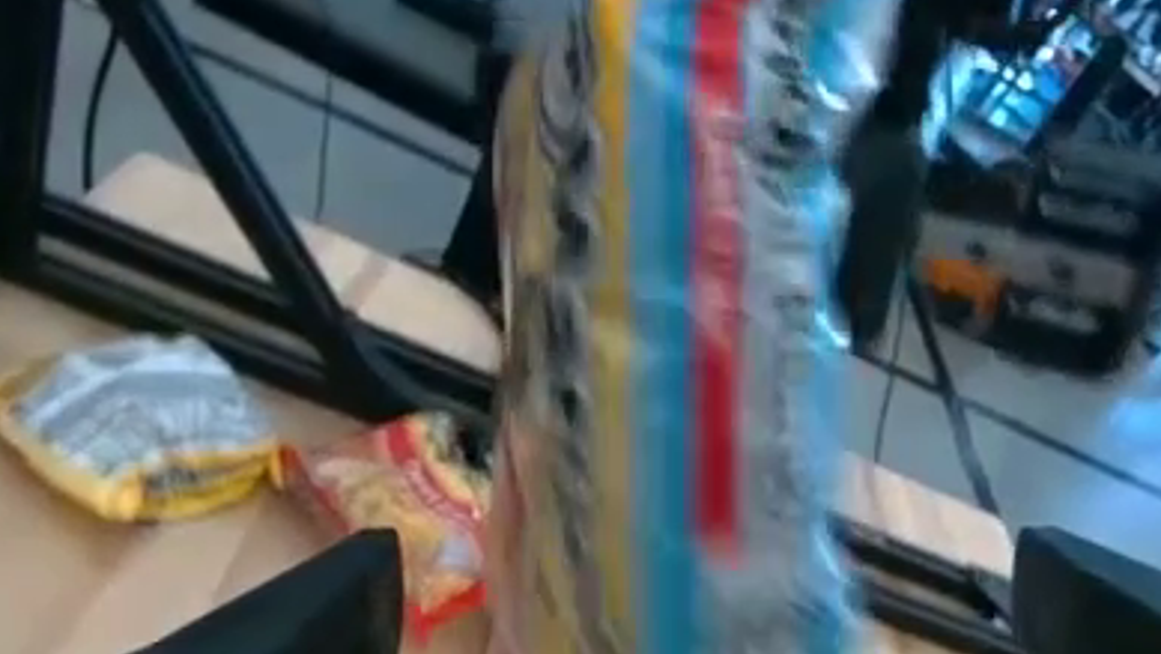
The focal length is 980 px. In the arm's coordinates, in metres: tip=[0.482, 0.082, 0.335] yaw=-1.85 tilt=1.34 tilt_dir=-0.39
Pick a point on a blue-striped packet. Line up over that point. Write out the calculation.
Blue-striped packet: at (696, 365)
Where the gripper would land: below the picture
Error right in the picture: about -0.007 m
Error up in the picture: about 0.021 m
Picture right, in the arm's axes = (cos(yaw), sin(yaw)) = (cos(-1.85), sin(-1.85)) = (-0.276, -0.961)
Picture up, in the arm's axes = (-sin(yaw), cos(yaw)) = (0.961, -0.276)
Move = error right * picture right + error up * picture up = -0.007 * (-0.276, -0.961) + 0.021 * (0.961, -0.276) = (0.022, 0.001) m
Goal = tip + move = (0.482, 0.082) + (0.022, 0.001) = (0.504, 0.083) m
Length of the move = sqrt(0.022^2 + 0.001^2) = 0.022 m
Already lined up (within 0.02 m)? 0.022 >= 0.02, so no
